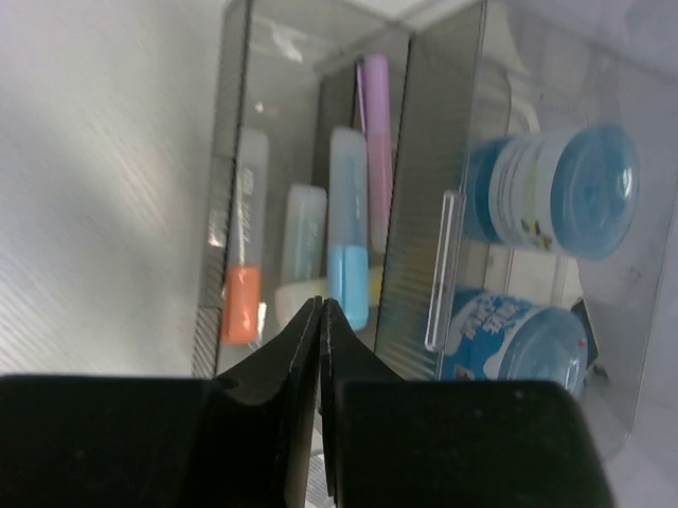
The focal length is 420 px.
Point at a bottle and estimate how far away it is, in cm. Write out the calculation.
Location: (556, 193)
Endpoints: (549, 251), (555, 132)
Span in pixels = √((555 − 549)² + (251 − 132)²) = 119 px
True span ≈ 5.6 cm
Depth = focal length × true span ÷ span in pixels = 420 × 5.6 ÷ 119 = 19.8 cm
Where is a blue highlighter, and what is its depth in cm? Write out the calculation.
Location: (346, 222)
Endpoints: (328, 229), (367, 229)
Span in pixels = 367 − 328 = 39 px
True span ≈ 2.2 cm
Depth = focal length × true span ÷ span in pixels = 420 × 2.2 ÷ 39 = 23.7 cm
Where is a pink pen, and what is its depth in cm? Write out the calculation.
Location: (375, 66)
Endpoints: (372, 54), (383, 252)
Span in pixels = √((383 − 372)² + (252 − 54)²) = 198 px
True span ≈ 12.0 cm
Depth = focal length × true span ÷ span in pixels = 420 × 12.0 ÷ 198 = 25.5 cm
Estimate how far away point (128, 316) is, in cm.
26.6
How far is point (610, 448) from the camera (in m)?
0.532
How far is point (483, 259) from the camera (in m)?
0.257
